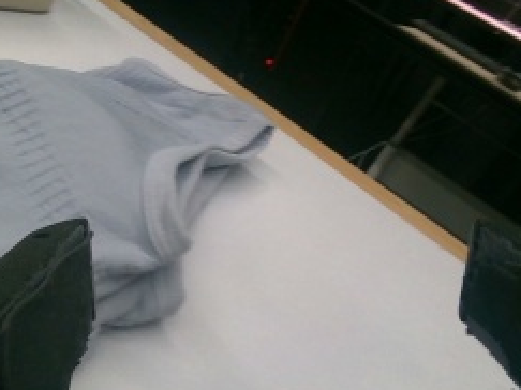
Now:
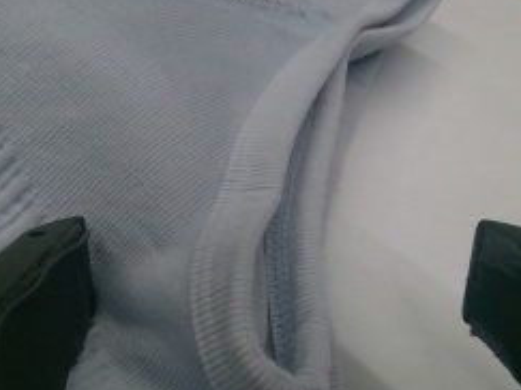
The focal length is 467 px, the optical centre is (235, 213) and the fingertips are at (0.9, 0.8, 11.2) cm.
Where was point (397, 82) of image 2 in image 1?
[238, 186]
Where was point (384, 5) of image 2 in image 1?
[231, 140]
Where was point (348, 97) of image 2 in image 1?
[204, 180]
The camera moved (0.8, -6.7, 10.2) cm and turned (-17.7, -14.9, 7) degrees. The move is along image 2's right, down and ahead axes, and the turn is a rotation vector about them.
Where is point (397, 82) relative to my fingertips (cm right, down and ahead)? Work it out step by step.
Same point in image 1: (238, 186)
Lens distortion: small
With the camera's turn undone = (238, 186) rotated by (17.7, 14.9, -7) degrees = (355, 21)
Parallax in y = 21 - 82 = -61 px
Pixels from centre = 21 - 213 = -192 px
Depth = (focal length * move down - pixels from centre * move ahead) / parallax = (467 * (-6.7) - (-192) * 10.2) / (-61) = (-3128.9 - (-1958.4)) / (-61) = -1170.5 / (-61) = 19.2 cm
Right of the camera = (x - centre x) * depth / focal length = (397 - 235) * 19.2 / 467 = 6.7 cm
Down from the camera = (y - centre y) * depth / focal length = (82 - 213) * 19.2 / 467 = -5.4 cm
Offset = (right, down, depth) - fingertips = (6.7, -5.4, 19.2) - (0.9, 0.8, 11.2) = (5.8, -6.2, 8.0) cm
If I closed now, would that point be between the fingertips? no
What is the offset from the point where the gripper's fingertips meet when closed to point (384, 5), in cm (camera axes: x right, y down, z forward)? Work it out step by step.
Same point in image 1: (231, 140)
Lens distortion: small
With the camera's turn undone = (231, 140) rotated by (17.7, 14.9, -7) degrees = (342, -33)
Parallax in x = 342 - 384 = -42 px
Pixels from centre = 342 - 235 = 107 px
Depth = (focal length * move right - pixels from centre * move ahead) / parallax = (467 * 0.8 - 107 * 10.2) / (-42) = (373.6 - 1091.4) / (-42) = -717.8 / (-42) = 17.1 cm
Right of the camera = (x - centre x) * depth / focal length = (384 - 235) * 17.1 / 467 = 5.5 cm
Down from the camera = (y - centre y) * depth / focal length = (5 - 213) * 17.1 / 467 = -7.6 cm
Offset = (right, down, depth) - fingertips = (5.5, -7.6, 17.1) - (0.9, 0.8, 11.2) = (4.6, -8.4, 5.9) cm
If I closed now, would that point be between the fingertips? no
